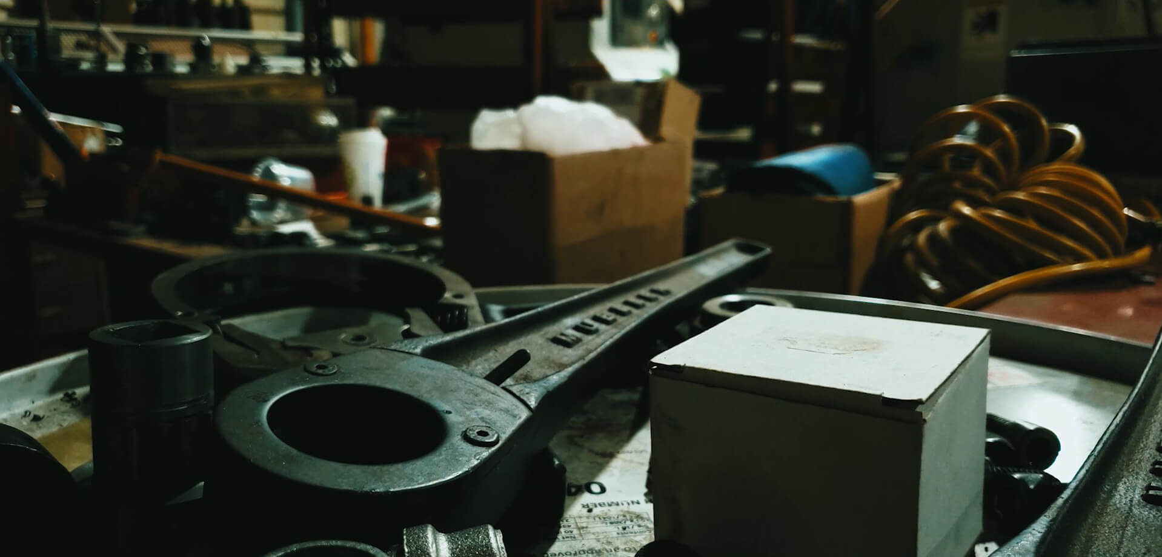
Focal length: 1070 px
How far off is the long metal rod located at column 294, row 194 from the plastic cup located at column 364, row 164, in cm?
29.2
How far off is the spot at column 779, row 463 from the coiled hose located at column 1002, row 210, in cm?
85.5
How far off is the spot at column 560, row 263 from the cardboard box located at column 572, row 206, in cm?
7.0
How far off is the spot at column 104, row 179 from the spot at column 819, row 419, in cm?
149.9
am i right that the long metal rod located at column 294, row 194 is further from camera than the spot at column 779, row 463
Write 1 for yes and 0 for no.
1
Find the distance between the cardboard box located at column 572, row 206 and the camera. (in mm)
1276
